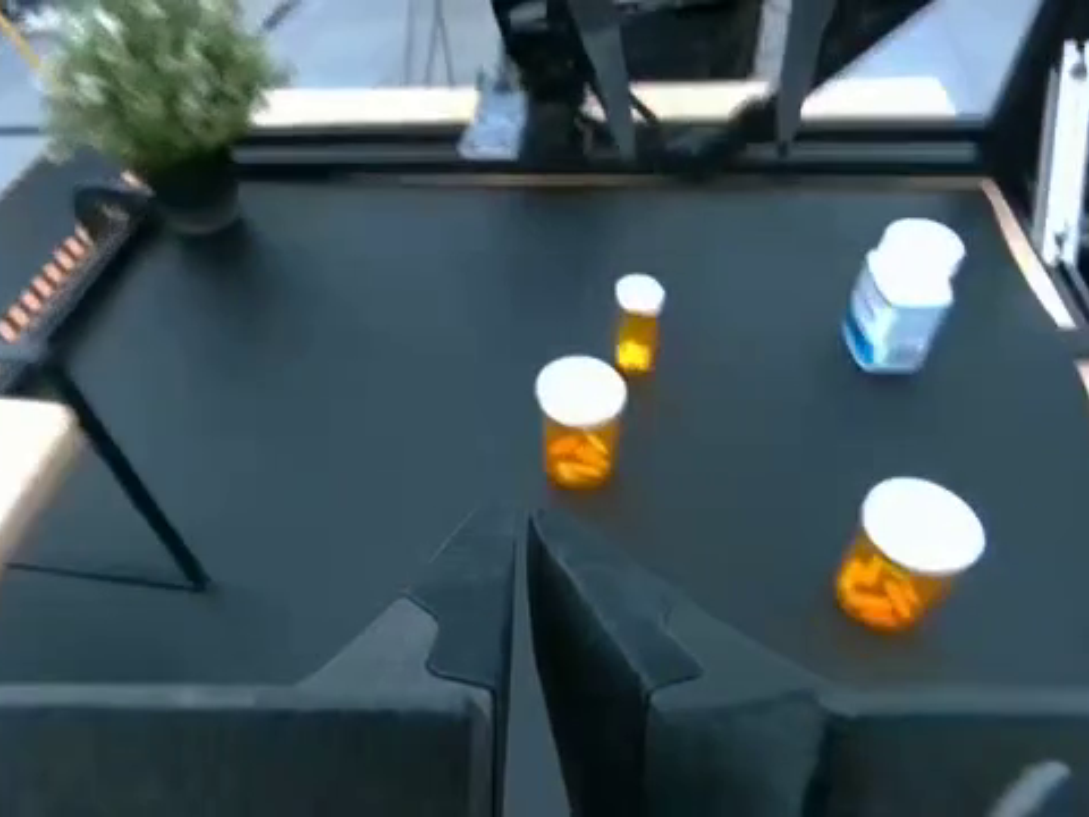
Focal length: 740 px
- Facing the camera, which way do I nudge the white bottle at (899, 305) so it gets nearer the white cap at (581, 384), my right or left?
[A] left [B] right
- B
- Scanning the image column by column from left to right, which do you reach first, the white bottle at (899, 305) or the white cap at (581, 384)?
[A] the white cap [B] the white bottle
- A
